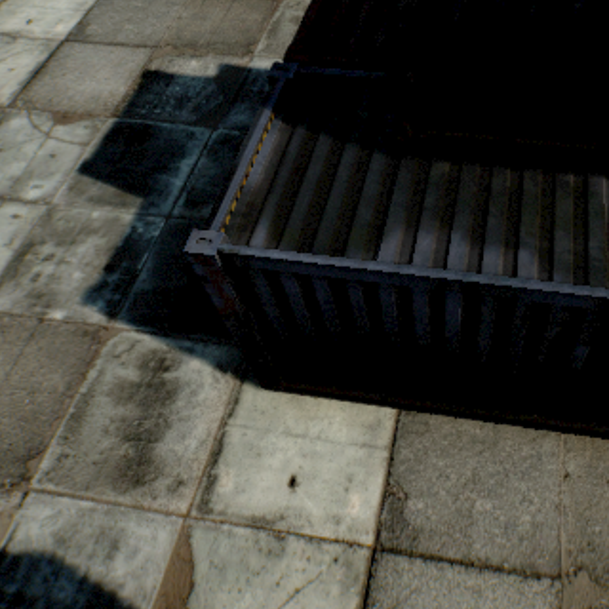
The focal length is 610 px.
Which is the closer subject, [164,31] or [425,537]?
[425,537]

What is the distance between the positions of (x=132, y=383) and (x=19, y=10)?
9.59m

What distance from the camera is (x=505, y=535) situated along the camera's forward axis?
21.8 ft

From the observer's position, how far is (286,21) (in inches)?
472

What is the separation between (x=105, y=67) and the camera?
1202 cm

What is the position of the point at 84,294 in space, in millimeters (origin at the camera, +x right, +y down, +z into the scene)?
(-2940, -239, 9324)

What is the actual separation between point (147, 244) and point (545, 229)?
20.6ft

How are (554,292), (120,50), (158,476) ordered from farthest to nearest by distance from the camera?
(120,50), (158,476), (554,292)

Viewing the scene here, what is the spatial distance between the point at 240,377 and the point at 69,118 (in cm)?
623

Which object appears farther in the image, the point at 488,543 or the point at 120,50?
the point at 120,50

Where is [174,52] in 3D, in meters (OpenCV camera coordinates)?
(-2.46, -4.96, 11.98)

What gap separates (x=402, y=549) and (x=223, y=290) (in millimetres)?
3379

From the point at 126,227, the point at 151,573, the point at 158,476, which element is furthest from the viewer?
the point at 126,227

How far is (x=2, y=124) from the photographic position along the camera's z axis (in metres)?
11.6

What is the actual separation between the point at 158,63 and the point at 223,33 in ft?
4.62

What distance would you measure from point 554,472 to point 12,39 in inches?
506

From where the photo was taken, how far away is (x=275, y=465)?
24.8ft

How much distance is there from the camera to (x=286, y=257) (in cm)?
527

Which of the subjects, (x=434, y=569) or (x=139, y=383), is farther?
(x=139, y=383)

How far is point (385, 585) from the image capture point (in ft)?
22.0

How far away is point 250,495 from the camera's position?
7.45 meters

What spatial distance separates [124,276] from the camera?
9357 millimetres

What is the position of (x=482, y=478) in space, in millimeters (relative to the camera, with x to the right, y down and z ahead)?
(2057, 1936, 6971)
